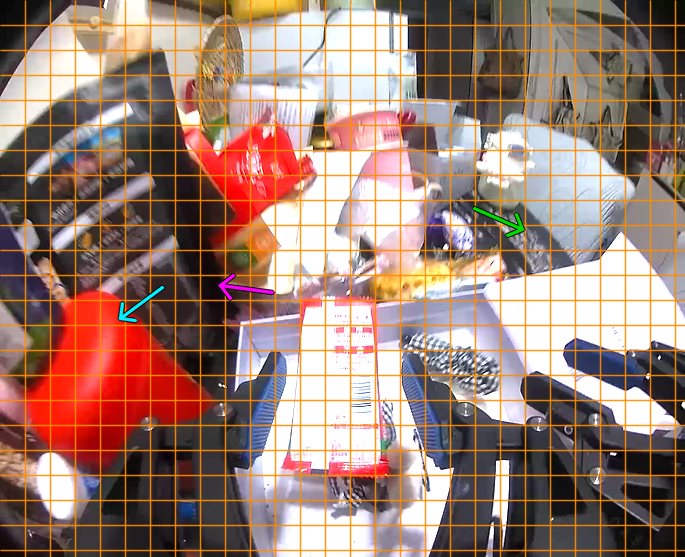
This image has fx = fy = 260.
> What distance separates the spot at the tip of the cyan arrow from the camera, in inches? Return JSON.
{"answer_in": 3.8}
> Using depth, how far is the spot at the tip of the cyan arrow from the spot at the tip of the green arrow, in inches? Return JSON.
{"answer_in": 22.1}
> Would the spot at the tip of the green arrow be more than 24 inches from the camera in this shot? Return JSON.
{"answer": false}
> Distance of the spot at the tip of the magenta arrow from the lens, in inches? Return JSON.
{"answer_in": 8.3}
